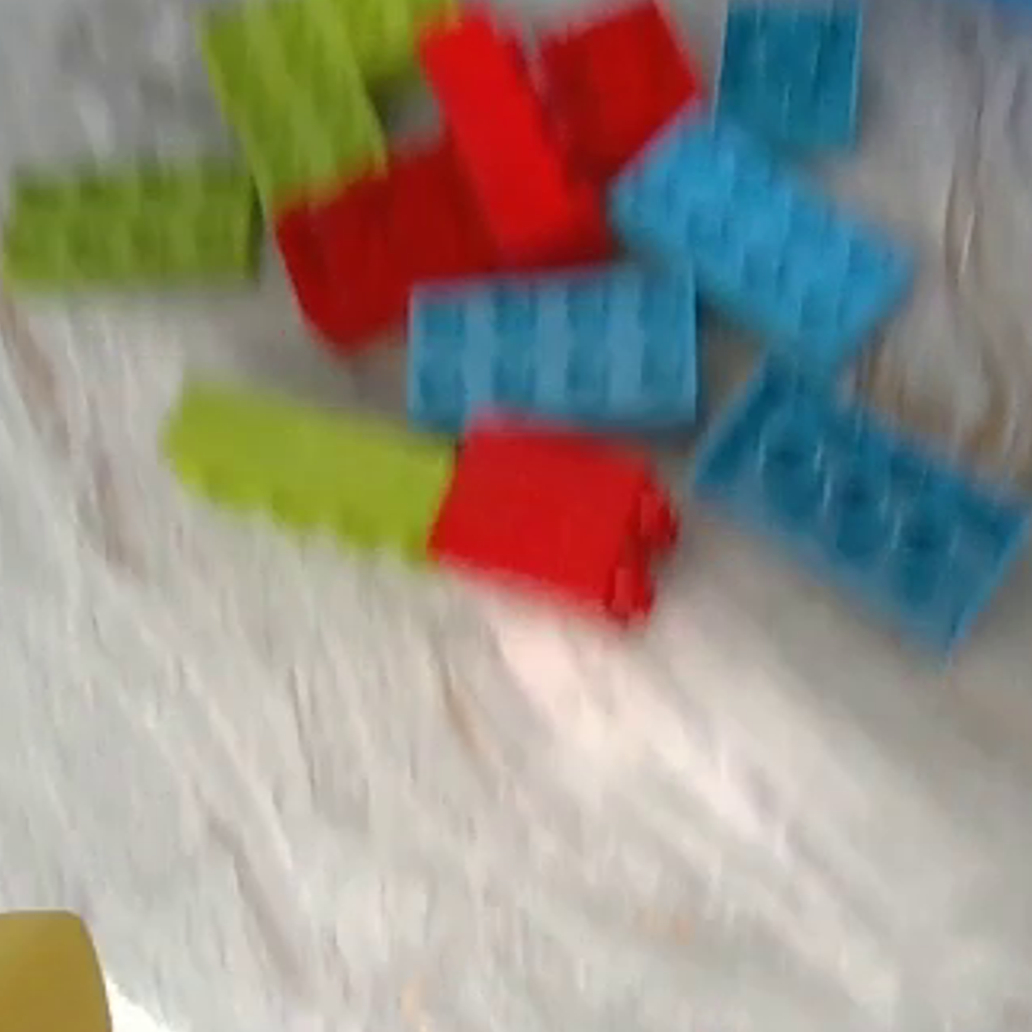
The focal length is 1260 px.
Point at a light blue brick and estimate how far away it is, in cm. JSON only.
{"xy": [591, 354], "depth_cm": 26.9}
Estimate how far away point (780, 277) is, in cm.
27.0
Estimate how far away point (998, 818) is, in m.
0.252
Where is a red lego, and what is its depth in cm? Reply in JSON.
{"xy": [562, 514], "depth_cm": 24.7}
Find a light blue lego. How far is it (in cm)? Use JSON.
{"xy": [793, 267], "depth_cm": 27.2}
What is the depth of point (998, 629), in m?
0.263
